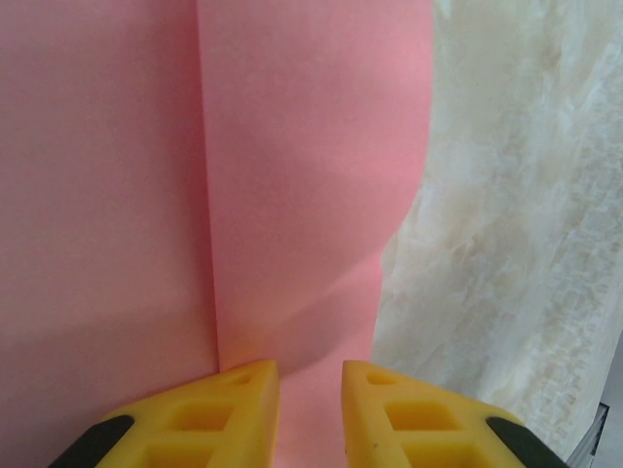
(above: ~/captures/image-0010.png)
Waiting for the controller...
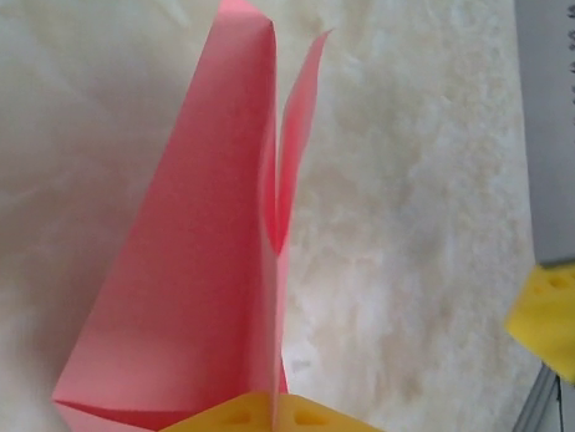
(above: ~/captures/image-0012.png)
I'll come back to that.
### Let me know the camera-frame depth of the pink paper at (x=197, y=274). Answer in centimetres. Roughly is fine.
It's about 14 centimetres away.

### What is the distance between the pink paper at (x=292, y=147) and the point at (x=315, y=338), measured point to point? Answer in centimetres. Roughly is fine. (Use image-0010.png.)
Roughly 5 centimetres.

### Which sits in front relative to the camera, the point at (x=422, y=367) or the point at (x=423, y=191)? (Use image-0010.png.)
Closer: the point at (x=423, y=191)

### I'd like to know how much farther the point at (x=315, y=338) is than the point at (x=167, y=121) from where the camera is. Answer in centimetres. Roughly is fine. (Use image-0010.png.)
The gap is 3 centimetres.

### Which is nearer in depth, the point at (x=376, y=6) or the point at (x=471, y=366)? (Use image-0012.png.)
Closer: the point at (x=376, y=6)

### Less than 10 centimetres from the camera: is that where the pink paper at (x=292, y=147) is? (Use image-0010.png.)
yes

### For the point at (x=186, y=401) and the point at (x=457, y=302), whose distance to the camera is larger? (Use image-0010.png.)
The point at (x=457, y=302) lies farther out.

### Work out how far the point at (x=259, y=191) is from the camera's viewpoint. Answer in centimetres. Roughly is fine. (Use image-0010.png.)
Maybe 8 centimetres.

